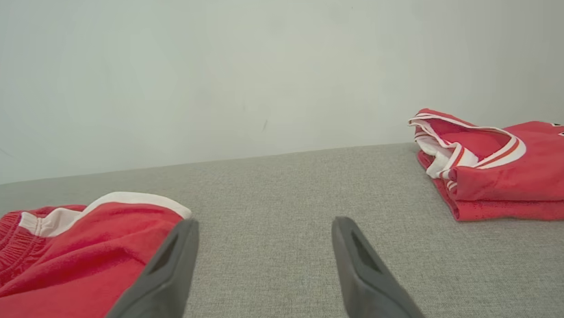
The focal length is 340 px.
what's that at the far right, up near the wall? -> It's a folded red garment with white striped trim.
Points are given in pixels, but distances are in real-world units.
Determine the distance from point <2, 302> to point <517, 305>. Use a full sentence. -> Taking depth into account, point <2, 302> and point <517, 305> are 323 mm apart.
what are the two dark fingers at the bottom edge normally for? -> They're gripper fingers, used to grasp and hold things.
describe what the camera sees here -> Two red garments with white trim lie on a grey surface in front of a pale wall, with two dark gripper fingers at the bottom of the frame.
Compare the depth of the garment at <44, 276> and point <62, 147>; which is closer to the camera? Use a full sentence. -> The garment at <44, 276> and point <62, 147> differ in depth, and the closer of them is the garment at <44, 276>.
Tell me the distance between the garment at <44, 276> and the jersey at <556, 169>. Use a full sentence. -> distance from the garment at <44, 276> to the jersey at <556, 169> is roughly 389 mm
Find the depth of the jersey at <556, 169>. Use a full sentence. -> The jersey at <556, 169> lies at roughly 263 mm from the camera.
